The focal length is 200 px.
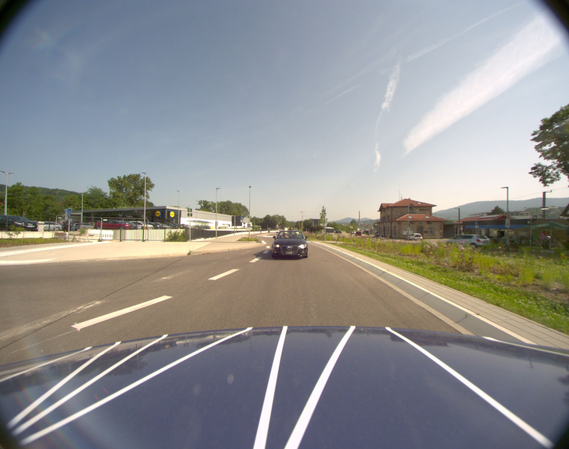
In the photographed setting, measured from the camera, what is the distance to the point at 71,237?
16703mm

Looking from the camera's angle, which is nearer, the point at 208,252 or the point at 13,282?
the point at 13,282

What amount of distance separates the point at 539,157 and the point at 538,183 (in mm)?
3319

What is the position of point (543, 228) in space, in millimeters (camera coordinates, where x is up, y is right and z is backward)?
(-240, 27058, -20944)

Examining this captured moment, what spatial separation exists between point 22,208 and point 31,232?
272 ft

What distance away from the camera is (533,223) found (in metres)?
24.5

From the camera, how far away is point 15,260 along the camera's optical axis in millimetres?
8876

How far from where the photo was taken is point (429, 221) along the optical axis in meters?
46.4

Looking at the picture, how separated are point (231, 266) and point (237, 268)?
66cm

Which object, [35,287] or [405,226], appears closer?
[35,287]

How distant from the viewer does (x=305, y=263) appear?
9032mm

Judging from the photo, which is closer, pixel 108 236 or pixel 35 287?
pixel 35 287

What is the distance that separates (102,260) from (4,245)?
971 cm

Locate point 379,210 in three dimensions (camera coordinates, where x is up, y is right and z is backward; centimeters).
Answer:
(533, 2994, -6386)

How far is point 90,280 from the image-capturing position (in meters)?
6.35

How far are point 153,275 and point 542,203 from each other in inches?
2640

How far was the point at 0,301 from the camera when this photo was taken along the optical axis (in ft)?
15.0

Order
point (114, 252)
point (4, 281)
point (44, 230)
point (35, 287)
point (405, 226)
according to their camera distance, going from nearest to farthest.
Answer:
point (35, 287) → point (4, 281) → point (114, 252) → point (44, 230) → point (405, 226)

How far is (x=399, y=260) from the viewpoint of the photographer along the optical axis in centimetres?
977

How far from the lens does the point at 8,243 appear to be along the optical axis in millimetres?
13098

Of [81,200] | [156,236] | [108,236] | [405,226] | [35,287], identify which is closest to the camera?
[35,287]

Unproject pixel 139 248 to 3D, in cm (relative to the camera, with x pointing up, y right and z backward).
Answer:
(-146, -982, -1348)

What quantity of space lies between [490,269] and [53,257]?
18.3 metres
